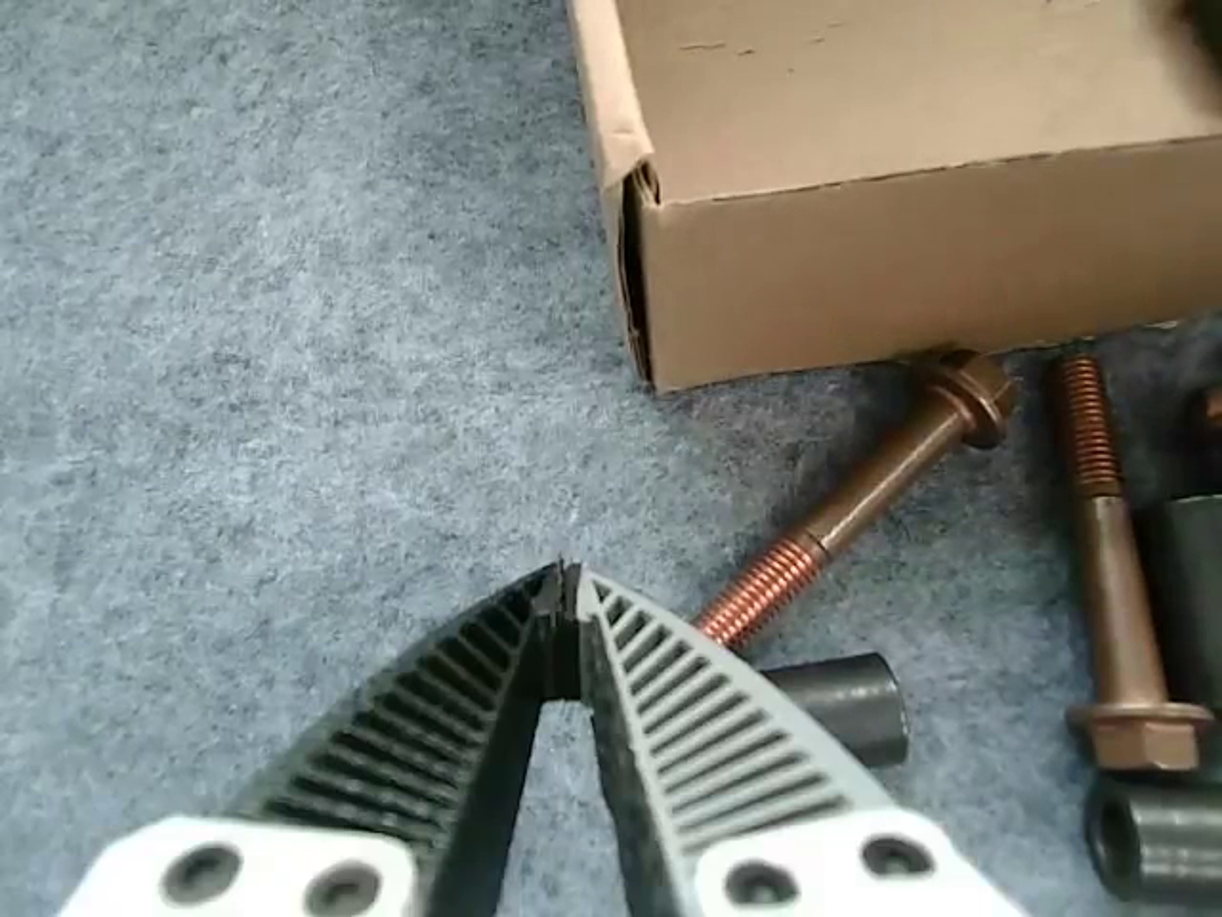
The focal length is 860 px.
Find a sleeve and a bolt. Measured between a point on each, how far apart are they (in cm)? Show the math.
Sleeve: pixel (1156, 841), depth ~ 12.1 cm
Bolt: pixel (869, 488), depth ~ 14.7 cm
Offset in the image plane ~ 5.9 cm
Depth offset = 14.7 - 12.1 = 2.6 cm
Distance = sqrt(offset in the image plane**2 + depth offset**2) = sqrt(5.9**2 + 2.6**2) = 6.4 cm
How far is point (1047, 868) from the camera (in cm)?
13.2
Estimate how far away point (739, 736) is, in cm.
9.1
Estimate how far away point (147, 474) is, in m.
0.169
